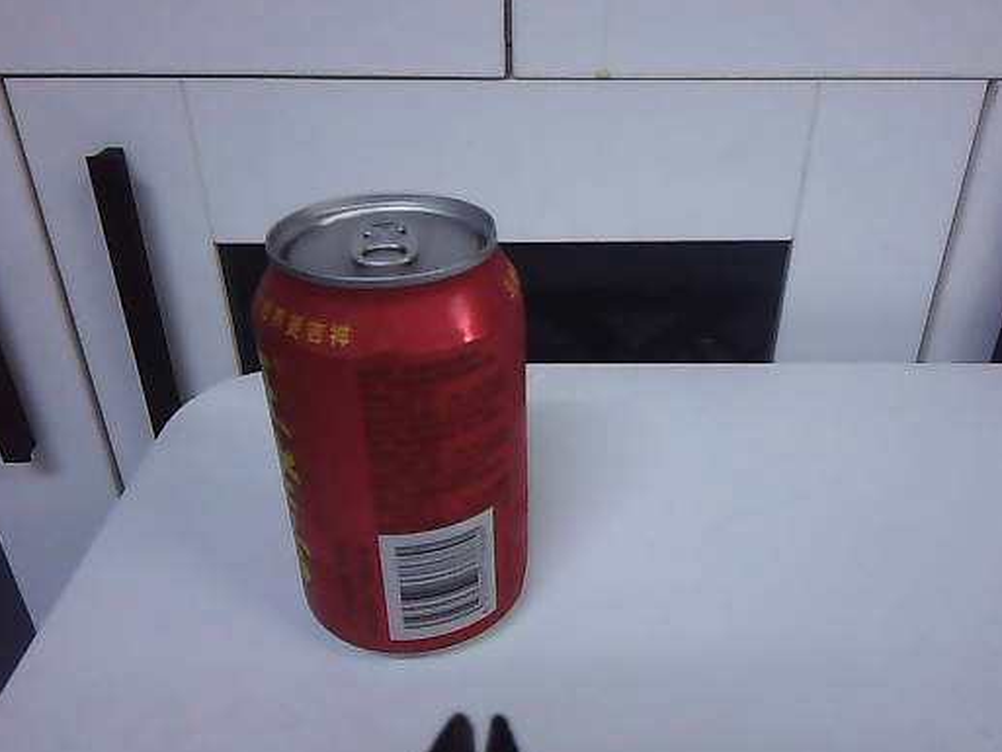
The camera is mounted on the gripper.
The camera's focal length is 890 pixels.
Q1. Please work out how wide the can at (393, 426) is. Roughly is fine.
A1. Something like 6 centimetres.

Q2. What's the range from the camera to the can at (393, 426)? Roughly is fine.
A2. Close to 20 centimetres.

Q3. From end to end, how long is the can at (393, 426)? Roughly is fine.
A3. Somewhere around 12 centimetres.

